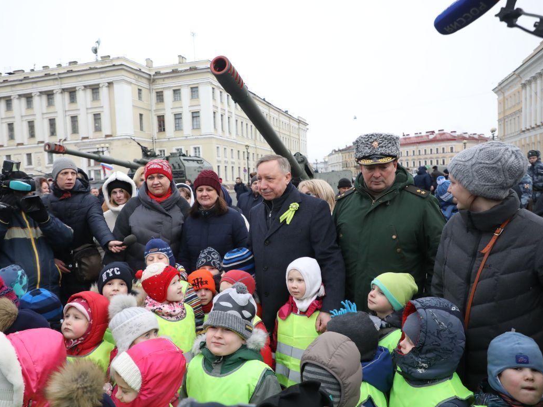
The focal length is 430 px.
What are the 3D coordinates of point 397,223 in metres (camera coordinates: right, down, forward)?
(0.85, 0.14, 2.98)

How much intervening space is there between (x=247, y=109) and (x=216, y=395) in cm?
263

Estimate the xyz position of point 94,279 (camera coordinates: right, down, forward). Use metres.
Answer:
(-1.70, 0.73, 4.04)

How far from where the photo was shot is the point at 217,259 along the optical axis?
148 inches

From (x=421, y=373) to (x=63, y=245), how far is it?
10.1 ft

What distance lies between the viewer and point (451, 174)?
2332 millimetres

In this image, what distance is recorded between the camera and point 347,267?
10.4ft

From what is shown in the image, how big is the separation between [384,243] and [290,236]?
0.66 meters

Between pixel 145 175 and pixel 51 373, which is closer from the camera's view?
pixel 51 373

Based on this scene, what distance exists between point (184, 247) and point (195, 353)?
169 centimetres

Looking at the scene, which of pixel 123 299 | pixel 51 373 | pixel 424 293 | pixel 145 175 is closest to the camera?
pixel 51 373

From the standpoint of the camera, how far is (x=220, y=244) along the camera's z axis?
13.0ft

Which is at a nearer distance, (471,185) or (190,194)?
(471,185)

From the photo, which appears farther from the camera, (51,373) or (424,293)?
(424,293)

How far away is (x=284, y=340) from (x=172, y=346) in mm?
979

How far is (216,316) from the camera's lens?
7.77ft

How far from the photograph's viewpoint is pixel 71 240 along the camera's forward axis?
12.6ft

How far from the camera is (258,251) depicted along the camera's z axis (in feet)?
10.9

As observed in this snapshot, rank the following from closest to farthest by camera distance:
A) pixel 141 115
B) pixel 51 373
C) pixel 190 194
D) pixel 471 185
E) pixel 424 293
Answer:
pixel 51 373 → pixel 471 185 → pixel 424 293 → pixel 190 194 → pixel 141 115

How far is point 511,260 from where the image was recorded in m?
2.16

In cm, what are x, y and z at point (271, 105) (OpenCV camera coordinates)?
(-6, -1535, 6749)

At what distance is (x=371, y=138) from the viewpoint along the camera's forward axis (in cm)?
301

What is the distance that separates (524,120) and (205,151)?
139 ft
